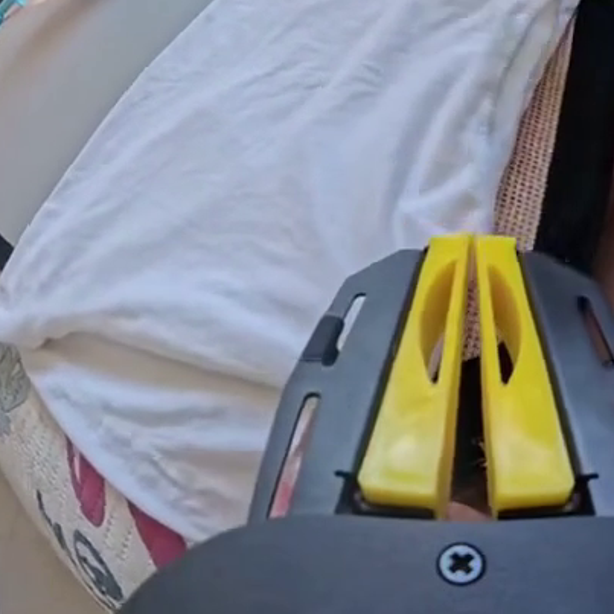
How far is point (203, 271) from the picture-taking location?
0.294 metres

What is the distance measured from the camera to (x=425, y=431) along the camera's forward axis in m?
0.073

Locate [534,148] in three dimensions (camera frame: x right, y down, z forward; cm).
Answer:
(17.1, -12.2, 27.9)

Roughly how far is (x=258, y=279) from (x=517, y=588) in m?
0.242

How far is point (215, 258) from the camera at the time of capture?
0.293 meters

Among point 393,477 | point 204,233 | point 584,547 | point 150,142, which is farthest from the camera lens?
point 150,142

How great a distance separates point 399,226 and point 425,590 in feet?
0.744

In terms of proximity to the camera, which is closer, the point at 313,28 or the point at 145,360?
the point at 145,360

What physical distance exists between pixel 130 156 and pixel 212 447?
0.930 ft

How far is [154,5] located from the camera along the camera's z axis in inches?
22.47

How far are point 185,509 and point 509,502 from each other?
0.237 metres

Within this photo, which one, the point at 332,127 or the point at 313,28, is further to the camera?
the point at 313,28

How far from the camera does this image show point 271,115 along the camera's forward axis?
32.2 centimetres

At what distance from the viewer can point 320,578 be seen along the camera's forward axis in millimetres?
54

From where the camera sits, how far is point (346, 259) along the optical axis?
258mm

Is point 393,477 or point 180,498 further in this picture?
point 180,498

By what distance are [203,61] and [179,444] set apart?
36.1 centimetres

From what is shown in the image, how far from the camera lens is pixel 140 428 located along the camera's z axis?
0.275m

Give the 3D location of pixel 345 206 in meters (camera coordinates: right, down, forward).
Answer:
(0.023, -0.063, 0.268)

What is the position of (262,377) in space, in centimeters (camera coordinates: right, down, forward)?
(-2.6, 4.0, 25.3)

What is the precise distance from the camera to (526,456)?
64 millimetres

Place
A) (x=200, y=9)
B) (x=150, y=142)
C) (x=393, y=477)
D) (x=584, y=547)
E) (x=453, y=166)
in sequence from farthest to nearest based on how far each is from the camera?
1. (x=200, y=9)
2. (x=150, y=142)
3. (x=453, y=166)
4. (x=393, y=477)
5. (x=584, y=547)

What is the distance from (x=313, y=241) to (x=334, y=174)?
4.8cm
